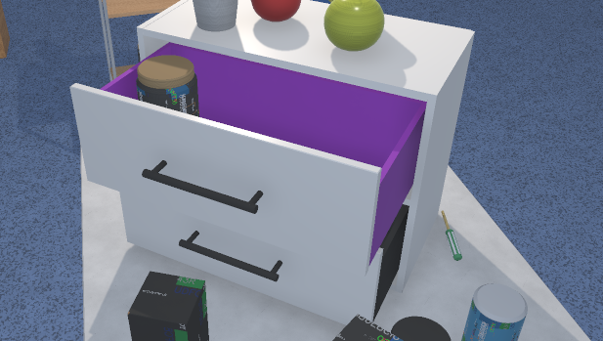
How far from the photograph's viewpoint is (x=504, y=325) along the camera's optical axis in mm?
825

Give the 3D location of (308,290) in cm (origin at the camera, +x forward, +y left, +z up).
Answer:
(93.7, -0.9, -17.2)

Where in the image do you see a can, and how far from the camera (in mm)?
(492, 331), 835 mm

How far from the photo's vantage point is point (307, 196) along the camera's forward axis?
2.484 ft

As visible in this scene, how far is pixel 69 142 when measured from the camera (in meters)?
2.61

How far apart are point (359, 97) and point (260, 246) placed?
0.25 meters

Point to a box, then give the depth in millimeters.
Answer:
[171,336], 703 millimeters

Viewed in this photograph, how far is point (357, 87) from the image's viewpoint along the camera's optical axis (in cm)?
91.0

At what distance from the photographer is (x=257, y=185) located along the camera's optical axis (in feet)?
2.56

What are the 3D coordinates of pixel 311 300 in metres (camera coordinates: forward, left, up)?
(0.945, -0.014, -0.187)

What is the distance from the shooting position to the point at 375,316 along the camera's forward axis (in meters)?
0.96

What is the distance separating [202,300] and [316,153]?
0.21 m

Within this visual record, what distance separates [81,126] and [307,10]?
395mm

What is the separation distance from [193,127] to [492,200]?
1.82 metres

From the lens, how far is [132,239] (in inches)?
41.47

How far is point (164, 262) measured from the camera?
1045 millimetres

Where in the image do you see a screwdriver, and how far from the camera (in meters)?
[452,240], 1.097 meters
